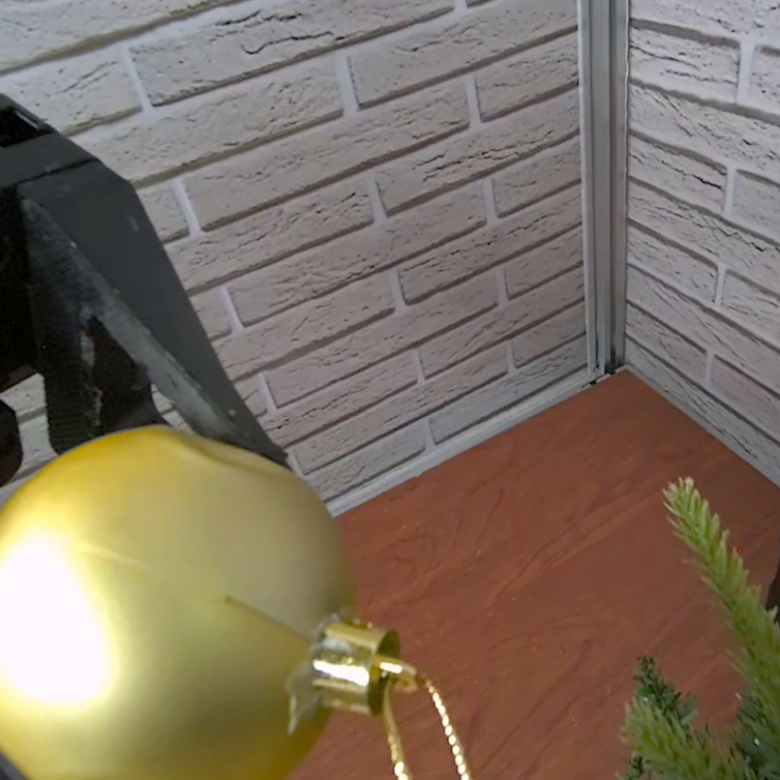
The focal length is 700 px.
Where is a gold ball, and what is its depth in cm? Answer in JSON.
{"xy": [155, 582], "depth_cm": 8.6}
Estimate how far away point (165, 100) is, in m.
0.531
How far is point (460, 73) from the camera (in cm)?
64.1
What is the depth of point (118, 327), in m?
0.126
